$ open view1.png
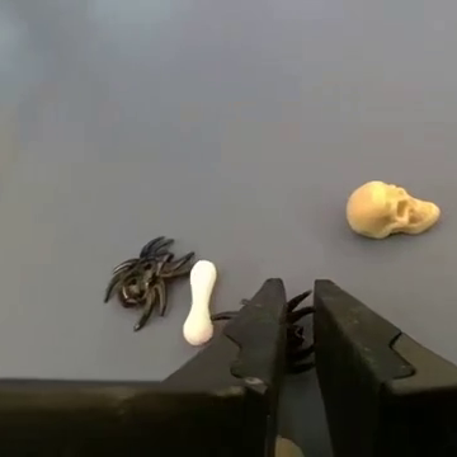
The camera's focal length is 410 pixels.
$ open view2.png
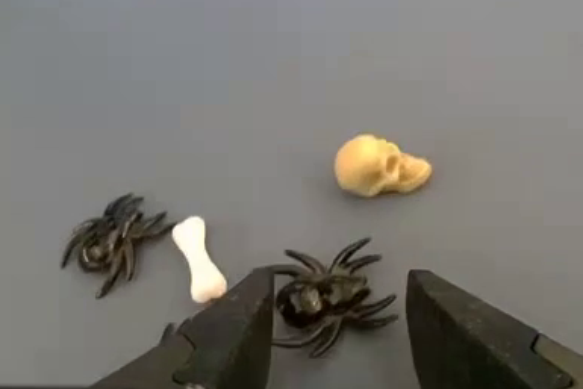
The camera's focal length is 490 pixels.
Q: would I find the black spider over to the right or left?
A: Left
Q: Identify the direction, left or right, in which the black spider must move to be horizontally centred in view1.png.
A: Right
